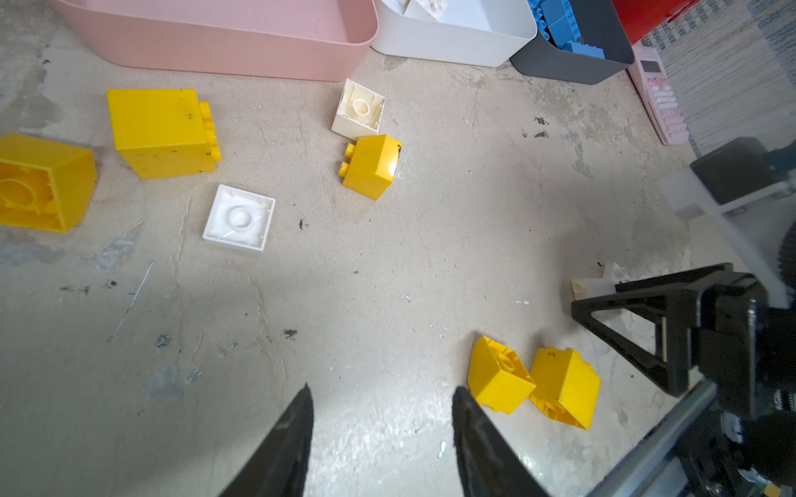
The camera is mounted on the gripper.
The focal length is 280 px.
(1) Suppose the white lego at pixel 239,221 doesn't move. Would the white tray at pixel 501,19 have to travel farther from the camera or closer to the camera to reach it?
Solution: closer
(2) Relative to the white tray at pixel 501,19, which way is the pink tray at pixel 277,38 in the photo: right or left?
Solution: left
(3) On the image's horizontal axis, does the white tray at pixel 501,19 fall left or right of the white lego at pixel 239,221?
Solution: right
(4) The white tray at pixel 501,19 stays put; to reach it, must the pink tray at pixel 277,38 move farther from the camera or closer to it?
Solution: farther
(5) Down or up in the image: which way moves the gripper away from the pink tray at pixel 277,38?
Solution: down
